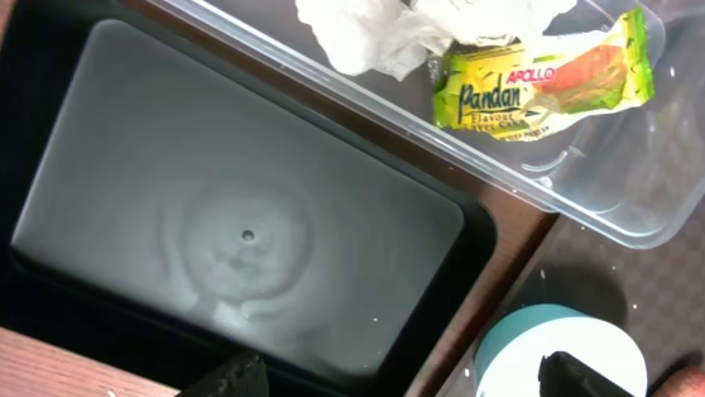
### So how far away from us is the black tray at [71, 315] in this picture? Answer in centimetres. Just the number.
25

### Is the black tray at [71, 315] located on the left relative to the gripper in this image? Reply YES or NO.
YES

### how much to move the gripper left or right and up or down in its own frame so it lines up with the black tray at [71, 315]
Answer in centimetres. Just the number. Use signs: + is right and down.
[-21, 9]

